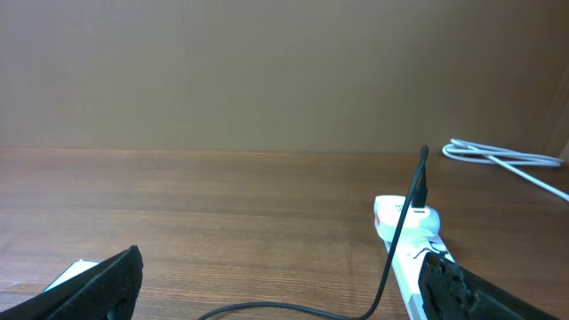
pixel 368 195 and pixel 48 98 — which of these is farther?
pixel 48 98

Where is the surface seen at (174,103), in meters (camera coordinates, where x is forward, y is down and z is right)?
(0.613, -0.118, -0.228)

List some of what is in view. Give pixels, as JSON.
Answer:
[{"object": "charger cable", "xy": [391, 255]}]

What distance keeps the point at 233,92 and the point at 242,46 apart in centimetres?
9.1

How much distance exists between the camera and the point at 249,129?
63.0cm

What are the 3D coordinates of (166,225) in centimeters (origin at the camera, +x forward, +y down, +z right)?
(41.1, 9.5, -16.4)

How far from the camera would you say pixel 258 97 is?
1.961ft

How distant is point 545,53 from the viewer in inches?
20.91

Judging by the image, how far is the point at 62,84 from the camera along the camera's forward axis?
1.995 feet

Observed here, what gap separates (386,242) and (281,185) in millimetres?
205

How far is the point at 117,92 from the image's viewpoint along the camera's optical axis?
2.001 feet

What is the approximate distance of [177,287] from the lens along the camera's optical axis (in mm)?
312

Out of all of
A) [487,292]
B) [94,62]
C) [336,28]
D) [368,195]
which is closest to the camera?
[487,292]

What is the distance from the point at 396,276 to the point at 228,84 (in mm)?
456

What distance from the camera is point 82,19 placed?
54.8 cm

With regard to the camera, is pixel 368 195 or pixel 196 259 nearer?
pixel 196 259

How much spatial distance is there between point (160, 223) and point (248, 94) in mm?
309

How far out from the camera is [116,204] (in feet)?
1.52
